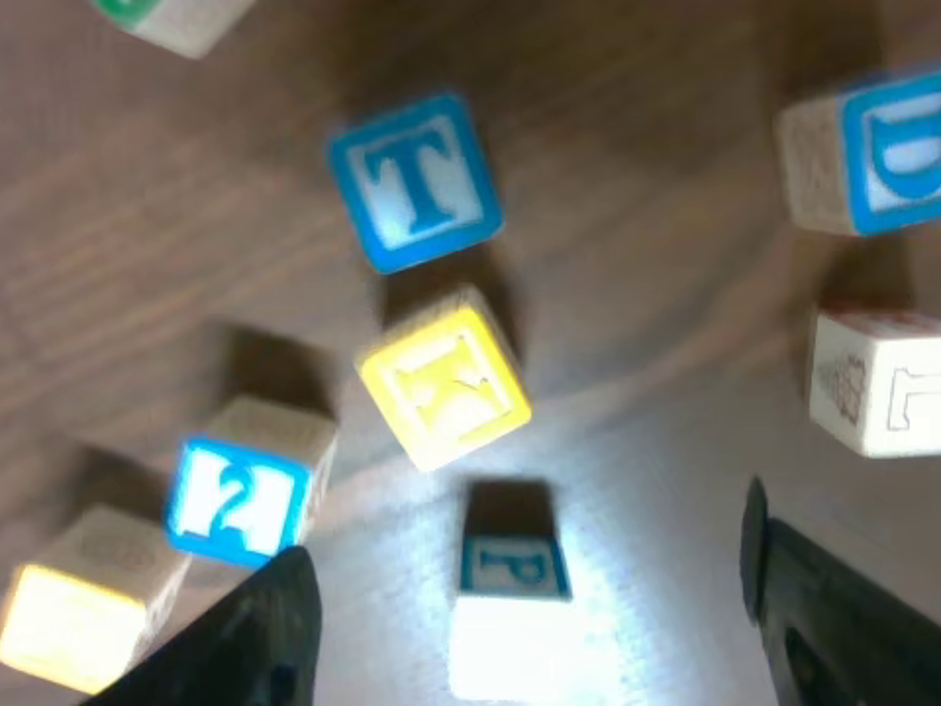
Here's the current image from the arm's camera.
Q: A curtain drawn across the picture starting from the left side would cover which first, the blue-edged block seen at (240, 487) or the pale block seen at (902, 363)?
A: The blue-edged block
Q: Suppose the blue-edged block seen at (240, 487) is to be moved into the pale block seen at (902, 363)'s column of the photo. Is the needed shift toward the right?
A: Yes
